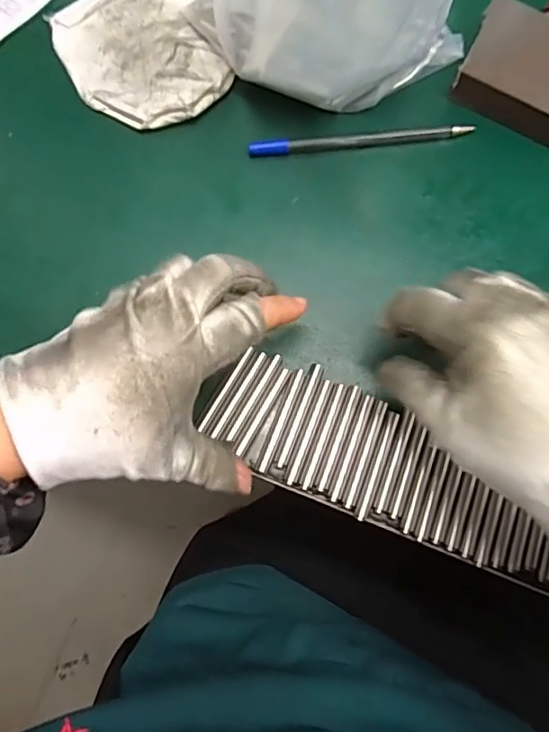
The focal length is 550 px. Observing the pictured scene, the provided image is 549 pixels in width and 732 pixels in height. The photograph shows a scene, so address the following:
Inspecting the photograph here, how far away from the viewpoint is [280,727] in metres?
0.272

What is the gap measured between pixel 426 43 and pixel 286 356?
202mm

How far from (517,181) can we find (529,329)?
0.176 meters

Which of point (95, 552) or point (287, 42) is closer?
point (287, 42)

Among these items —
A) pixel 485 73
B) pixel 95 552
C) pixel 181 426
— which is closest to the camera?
pixel 181 426

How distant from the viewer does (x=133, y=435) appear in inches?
9.08

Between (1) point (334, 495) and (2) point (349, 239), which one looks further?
(2) point (349, 239)

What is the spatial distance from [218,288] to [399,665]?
30.3 centimetres

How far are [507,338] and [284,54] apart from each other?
21.9 centimetres

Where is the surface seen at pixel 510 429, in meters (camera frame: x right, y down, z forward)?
(0.084, 0.023, 0.191)

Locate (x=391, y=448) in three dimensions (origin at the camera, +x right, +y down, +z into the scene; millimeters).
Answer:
(62, 43, 287)

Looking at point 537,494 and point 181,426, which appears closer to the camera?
point 537,494

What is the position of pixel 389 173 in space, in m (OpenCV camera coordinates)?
(0.072, -0.121, 0.334)

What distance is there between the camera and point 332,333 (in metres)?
0.311

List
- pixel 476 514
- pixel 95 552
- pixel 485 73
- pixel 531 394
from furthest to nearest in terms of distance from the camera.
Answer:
pixel 95 552 → pixel 485 73 → pixel 476 514 → pixel 531 394

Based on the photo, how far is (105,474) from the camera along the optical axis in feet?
0.762

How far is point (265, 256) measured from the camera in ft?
1.052

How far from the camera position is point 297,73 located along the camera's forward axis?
1.022ft

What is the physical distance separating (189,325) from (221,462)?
0.066 metres

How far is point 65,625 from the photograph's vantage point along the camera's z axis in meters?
1.020

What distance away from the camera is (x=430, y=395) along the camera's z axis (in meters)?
0.221

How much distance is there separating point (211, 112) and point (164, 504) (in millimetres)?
865

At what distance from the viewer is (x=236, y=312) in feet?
0.808
